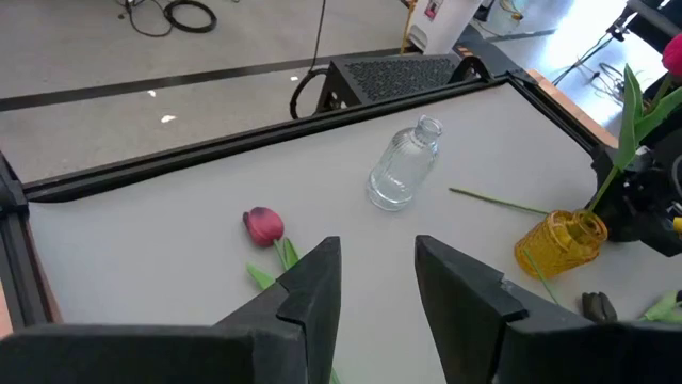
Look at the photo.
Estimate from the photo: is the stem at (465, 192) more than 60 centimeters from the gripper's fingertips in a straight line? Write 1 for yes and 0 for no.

0

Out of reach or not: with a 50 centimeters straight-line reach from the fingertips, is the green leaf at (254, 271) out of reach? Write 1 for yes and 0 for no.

0

